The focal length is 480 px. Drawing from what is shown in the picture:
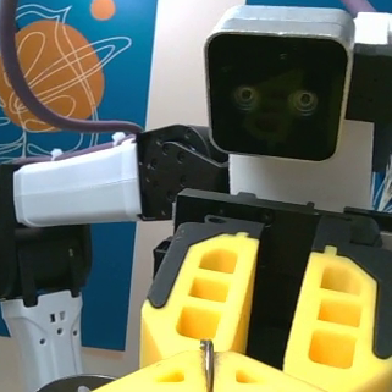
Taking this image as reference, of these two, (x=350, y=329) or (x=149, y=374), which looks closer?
(x=149, y=374)

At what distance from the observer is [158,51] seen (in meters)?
0.694

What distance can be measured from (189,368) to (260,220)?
0.088m

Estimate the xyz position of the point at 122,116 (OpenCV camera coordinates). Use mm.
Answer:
(-108, -117, 713)

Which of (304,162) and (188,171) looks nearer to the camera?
(304,162)

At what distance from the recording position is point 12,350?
77.2 cm

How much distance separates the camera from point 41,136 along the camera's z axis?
0.723m

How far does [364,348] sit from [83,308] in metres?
0.697

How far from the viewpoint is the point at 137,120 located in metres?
0.712

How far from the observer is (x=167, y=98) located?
2.309 ft

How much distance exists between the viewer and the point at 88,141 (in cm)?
72.0

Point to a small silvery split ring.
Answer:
[208,360]

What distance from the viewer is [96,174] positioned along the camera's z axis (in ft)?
1.153

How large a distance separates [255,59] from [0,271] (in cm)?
36.6

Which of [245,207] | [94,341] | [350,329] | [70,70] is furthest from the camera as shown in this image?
[94,341]

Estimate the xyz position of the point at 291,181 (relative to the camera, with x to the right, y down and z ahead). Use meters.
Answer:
(0.034, -0.005, 0.172)

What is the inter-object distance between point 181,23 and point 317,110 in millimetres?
586

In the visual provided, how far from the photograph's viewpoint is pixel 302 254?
0.162 metres
